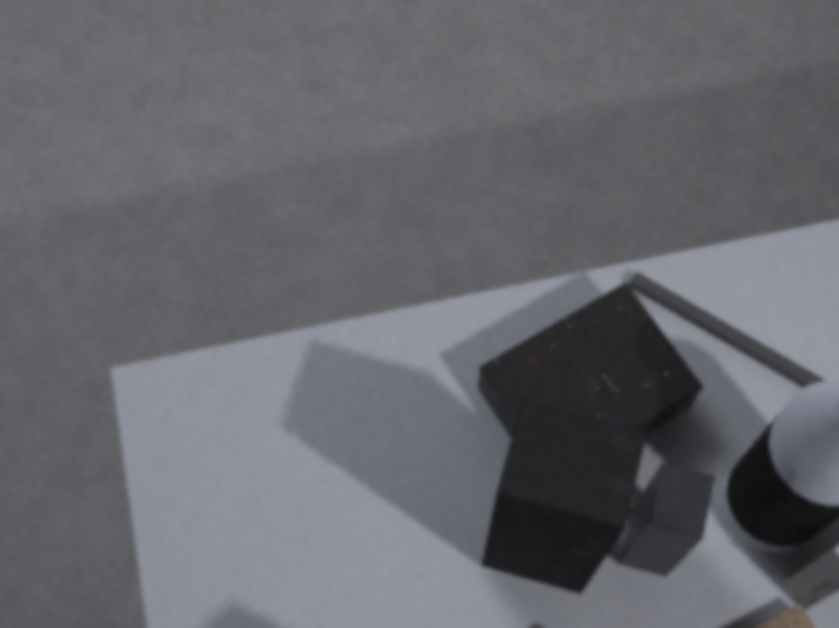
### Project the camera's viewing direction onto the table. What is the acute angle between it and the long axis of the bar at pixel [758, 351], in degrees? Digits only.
56

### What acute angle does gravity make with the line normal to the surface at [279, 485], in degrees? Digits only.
0

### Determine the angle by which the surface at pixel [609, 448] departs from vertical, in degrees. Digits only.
90

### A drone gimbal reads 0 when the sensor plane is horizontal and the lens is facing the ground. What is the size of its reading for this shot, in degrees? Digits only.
24

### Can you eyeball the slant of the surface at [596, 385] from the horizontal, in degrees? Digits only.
0

